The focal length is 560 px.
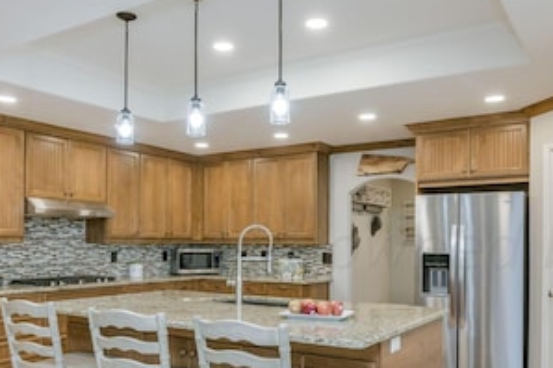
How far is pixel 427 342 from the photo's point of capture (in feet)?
10.1

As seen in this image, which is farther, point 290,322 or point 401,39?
point 401,39

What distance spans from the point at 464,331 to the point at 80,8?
381cm

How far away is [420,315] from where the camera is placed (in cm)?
306

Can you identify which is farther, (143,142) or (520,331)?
(143,142)

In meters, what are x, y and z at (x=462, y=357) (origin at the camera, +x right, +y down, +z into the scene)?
(1.60, 1.50, 4.71)

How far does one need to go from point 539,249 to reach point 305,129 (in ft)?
7.68

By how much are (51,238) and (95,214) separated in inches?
20.3

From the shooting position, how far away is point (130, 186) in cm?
619

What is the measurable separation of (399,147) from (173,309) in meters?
3.49

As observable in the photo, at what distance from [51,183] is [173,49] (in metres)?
2.12

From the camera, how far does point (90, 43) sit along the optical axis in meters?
4.04

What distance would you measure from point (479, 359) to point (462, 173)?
1.61 metres

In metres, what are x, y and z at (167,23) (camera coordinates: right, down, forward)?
(-0.67, -0.97, 3.63)

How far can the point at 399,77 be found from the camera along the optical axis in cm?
399

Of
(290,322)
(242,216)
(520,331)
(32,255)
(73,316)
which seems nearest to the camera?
(290,322)

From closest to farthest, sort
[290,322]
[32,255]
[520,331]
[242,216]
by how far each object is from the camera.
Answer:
[290,322]
[520,331]
[32,255]
[242,216]

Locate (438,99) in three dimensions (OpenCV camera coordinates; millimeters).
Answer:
(1236, -623, 4413)

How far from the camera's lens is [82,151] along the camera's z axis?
5705mm

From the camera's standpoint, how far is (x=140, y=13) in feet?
11.4

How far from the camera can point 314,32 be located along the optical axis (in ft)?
12.5

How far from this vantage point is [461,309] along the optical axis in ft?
15.6
